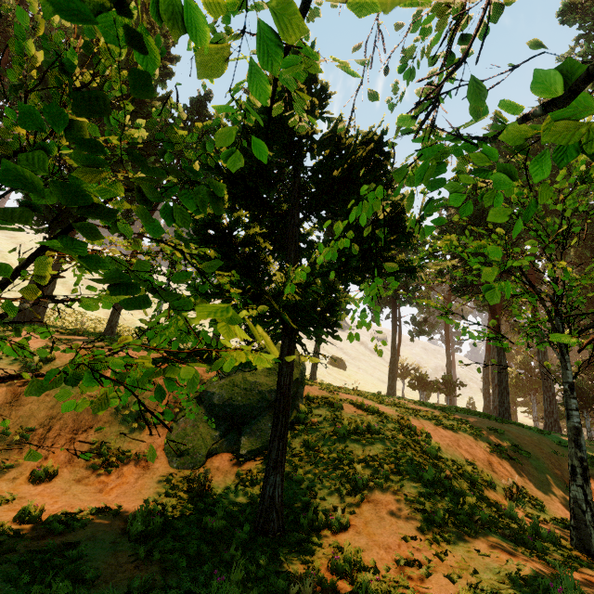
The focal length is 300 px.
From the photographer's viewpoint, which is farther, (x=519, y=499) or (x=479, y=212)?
(x=479, y=212)

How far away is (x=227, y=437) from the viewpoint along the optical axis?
1042 centimetres

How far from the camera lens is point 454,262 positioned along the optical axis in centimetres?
728

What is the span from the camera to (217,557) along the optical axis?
553 cm

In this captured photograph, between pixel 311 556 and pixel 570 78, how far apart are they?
775 centimetres

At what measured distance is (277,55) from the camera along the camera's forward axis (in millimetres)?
1193

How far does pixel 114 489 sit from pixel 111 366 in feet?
28.8

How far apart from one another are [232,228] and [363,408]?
11512 mm

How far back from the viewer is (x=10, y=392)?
9047 millimetres

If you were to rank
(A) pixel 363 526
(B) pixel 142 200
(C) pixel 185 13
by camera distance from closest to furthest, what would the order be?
(B) pixel 142 200, (C) pixel 185 13, (A) pixel 363 526

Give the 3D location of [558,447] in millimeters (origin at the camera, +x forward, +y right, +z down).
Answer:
(15289, 13450, 7764)

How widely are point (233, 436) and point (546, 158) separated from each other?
11.2 metres

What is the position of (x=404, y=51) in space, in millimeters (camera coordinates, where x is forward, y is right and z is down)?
(2961, 1069, -2447)

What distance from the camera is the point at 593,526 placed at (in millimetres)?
7848

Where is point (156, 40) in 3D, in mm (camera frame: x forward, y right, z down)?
(1639, -776, -1416)

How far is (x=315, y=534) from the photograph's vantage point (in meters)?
6.77

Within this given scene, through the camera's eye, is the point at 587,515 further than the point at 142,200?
Yes

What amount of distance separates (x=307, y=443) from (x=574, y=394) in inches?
332

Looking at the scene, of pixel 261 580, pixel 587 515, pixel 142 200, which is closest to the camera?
pixel 142 200

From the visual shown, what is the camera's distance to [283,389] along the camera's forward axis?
24.7 feet

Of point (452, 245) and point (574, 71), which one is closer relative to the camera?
point (574, 71)

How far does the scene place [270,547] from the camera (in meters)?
6.00

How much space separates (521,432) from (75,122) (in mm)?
21615
